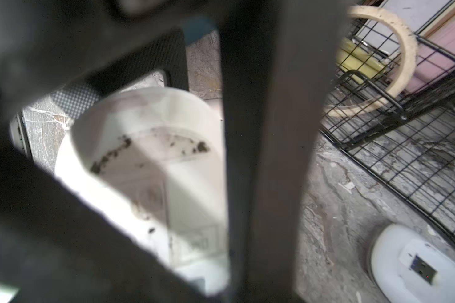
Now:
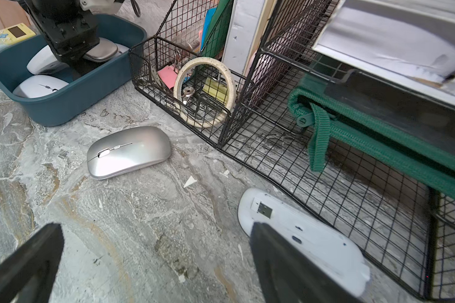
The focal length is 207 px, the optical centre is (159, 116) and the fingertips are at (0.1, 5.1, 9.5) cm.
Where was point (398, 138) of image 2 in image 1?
out of view
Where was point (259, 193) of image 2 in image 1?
[416, 241]
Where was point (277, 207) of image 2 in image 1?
[449, 273]
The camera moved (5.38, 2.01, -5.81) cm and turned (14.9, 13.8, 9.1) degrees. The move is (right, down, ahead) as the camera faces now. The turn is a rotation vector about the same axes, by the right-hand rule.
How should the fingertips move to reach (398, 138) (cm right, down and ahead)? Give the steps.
In image 1: out of view, so can't triangulate
Estimated depth ≈ 15.9 cm
Right of the camera ≈ 18.5 cm
Down from the camera ≈ 1.6 cm
From the fingertips = (right, down, depth) - fingertips = (18.5, 1.6, 15.9) - (0.1, 5.1, 9.5) = (18.4, -3.5, 6.4) cm
Would closing now pinch that exact spot? no
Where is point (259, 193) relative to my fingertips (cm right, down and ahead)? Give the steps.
In image 1: (416, 241)
Lens distortion: small
Corrected for the turn = (416, 241) rotated by (-14.9, -13.8, -9.1) degrees = (361, 245)
Shift in x = 361 - 259 = 102 px
Pixels from centre = 361 - 159 = 202 px
Depth = (focal length × move right - pixels from centre × move ahead) / shift = (207 × 5.38 - 202 × (-5.81)) / 102 = (1113.66 - (-1173.62)) / 102 = 2287.28 / 102 = 22.4 cm
Right of the camera ≈ 10.9 cm
Down from the camera ≈ 7.9 cm
From the fingertips = (right, down, depth) - fingertips = (10.9, 7.9, 22.4) - (0.1, 5.1, 9.5) = (10.8, 2.8, 12.9) cm
Would closing now pinch that exact spot? no
